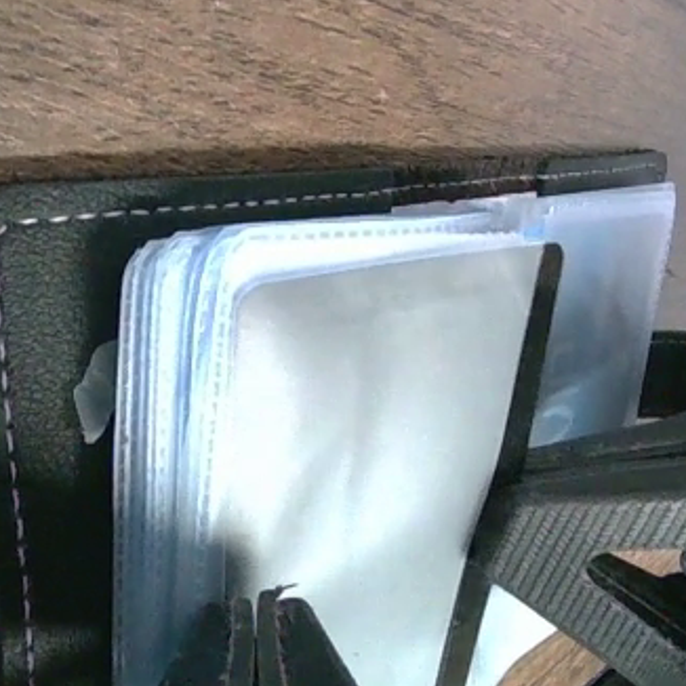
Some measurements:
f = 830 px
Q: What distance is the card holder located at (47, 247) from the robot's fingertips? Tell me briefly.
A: It measures 5 centimeters.
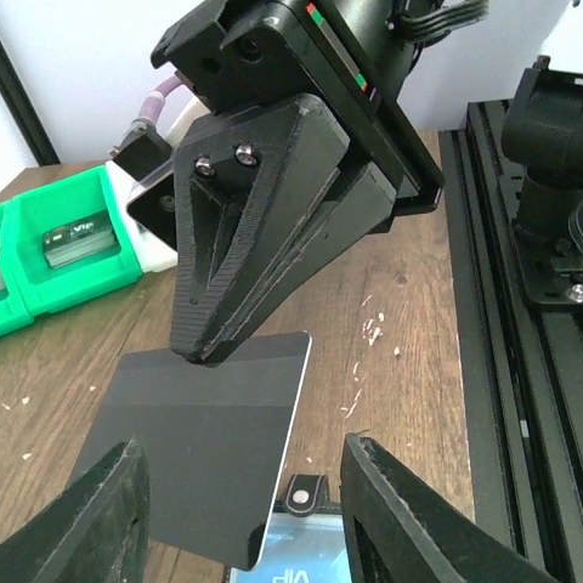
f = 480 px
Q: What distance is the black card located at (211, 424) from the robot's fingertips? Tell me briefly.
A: It measures 3 centimeters.
